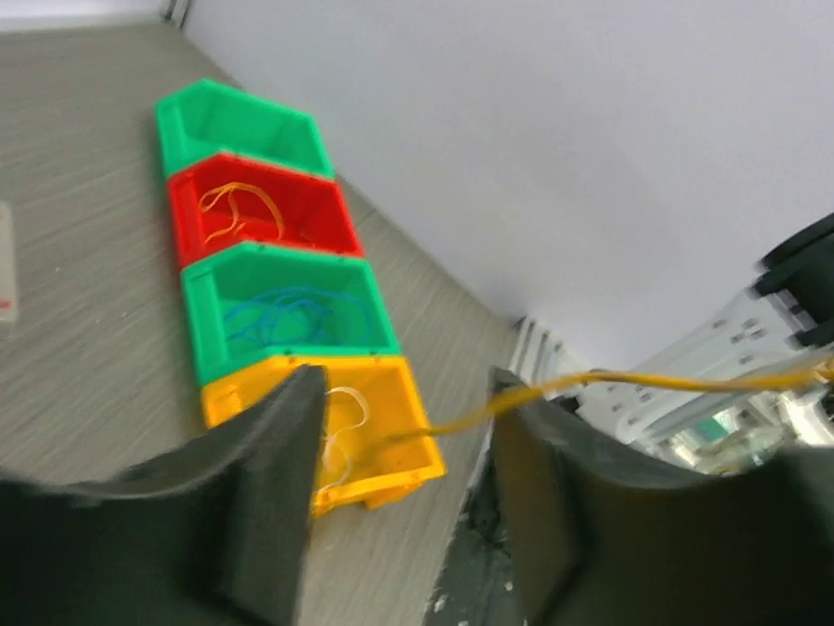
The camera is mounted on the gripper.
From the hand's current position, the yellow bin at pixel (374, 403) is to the left.
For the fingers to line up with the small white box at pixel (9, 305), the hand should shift 29 centimeters to the left.
